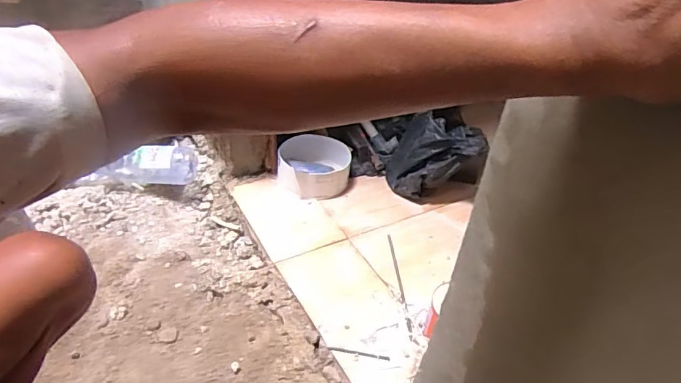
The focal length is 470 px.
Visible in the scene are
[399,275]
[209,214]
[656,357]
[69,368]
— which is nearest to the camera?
[656,357]

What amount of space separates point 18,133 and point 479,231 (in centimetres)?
31.4

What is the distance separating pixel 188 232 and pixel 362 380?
21.00 inches

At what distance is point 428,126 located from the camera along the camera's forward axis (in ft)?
3.642

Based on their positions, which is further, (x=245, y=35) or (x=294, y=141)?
(x=294, y=141)

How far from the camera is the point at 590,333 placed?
301mm

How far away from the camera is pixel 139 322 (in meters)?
0.847

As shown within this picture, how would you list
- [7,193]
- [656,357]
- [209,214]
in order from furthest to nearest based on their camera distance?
[209,214]
[656,357]
[7,193]

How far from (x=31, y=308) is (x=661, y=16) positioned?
557mm

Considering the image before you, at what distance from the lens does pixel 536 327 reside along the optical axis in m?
0.339

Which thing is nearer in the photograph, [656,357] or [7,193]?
[7,193]

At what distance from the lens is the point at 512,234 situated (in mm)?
343

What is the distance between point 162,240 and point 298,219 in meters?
0.301

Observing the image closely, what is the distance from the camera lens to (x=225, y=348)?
2.669 feet

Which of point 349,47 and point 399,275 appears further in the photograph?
point 399,275

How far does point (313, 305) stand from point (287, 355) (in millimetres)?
101

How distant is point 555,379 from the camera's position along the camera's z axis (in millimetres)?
335

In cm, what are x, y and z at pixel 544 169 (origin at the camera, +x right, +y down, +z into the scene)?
(13.4, -1.4, 30.6)

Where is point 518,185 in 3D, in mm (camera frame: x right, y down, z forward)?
(125, -5, 329)

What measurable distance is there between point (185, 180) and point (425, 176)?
0.578m

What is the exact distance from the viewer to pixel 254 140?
3.790ft

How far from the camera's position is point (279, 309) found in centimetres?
87.9

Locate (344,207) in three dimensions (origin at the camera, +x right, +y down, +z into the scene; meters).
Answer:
(0.009, 0.039, 1.111)
